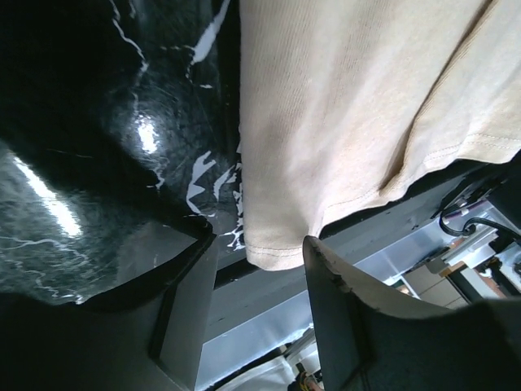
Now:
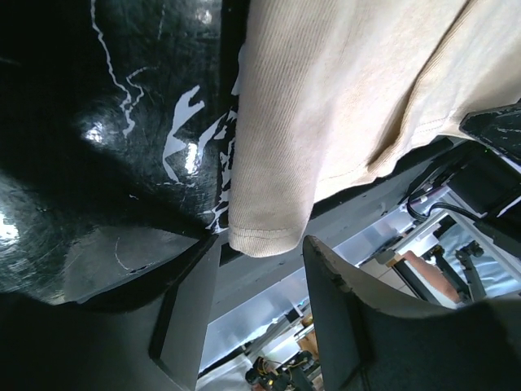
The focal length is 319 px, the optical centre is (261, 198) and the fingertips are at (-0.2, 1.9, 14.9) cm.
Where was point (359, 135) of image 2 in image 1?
[362, 168]
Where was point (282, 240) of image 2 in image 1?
[291, 258]
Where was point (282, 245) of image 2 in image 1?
[292, 261]
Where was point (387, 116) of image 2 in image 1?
[390, 150]
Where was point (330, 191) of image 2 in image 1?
[341, 213]
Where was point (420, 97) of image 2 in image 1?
[420, 134]
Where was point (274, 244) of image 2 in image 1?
[284, 261]
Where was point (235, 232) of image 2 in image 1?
[250, 249]
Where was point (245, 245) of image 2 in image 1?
[259, 260]
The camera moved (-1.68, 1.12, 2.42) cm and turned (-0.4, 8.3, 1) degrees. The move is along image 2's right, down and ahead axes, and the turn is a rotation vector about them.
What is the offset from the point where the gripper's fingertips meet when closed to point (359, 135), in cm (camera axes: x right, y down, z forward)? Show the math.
Match in image 1: (362, 168)
Lens distortion: small
With the camera's turn undone = (362, 168) rotated by (0.4, -8.3, -1) degrees = (313, 165)
Shift in x = 313 - 359 = -46 px
Pixels from centre = 313 - 261 = 52 px
Depth = (focal length * move right - pixels from centre * move ahead) / shift = (319 * (-1.68) - 52 * 2.42) / (-46) = (-535.92 - 125.84) / (-46) = -661.76 / (-46) = 14.4 cm
Right of the camera = (x - centre x) * depth / focal length = (359 - 261) * 14.4 / 319 = 4.4 cm
Down from the camera = (y - centre y) * depth / focal length = (135 - 198) * 14.4 / 319 = -2.8 cm
From the fingertips = (right, down, depth) - fingertips = (4.4, -2.8, 14.4) - (-0.2, 1.9, 14.9) = (4.6, -4.7, -0.5) cm
If I closed now, would that point be between the fingertips? no
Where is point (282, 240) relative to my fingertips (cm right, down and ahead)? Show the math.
Match in image 1: (291, 258)
Lens distortion: small
With the camera's turn undone = (291, 258) rotated by (0.4, -8.3, -1) degrees = (246, 255)
Shift in x = 246 - 282 = -36 px
Pixels from centre = 246 - 261 = -15 px
Depth = (focal length * move right - pixels from centre * move ahead) / shift = (319 * (-1.68) - (-15) * 2.42) / (-36) = (-535.92 - (-36.3)) / (-36) = -499.62 / (-36) = 13.9 cm
Right of the camera = (x - centre x) * depth / focal length = (282 - 261) * 13.9 / 319 = 0.9 cm
Down from the camera = (y - centre y) * depth / focal length = (240 - 198) * 13.9 / 319 = 1.8 cm
From the fingertips = (right, down, depth) - fingertips = (0.9, 1.8, 13.9) - (-0.2, 1.9, 14.9) = (1.1, -0.1, -1.0) cm
If I closed now, would that point be between the fingertips? yes
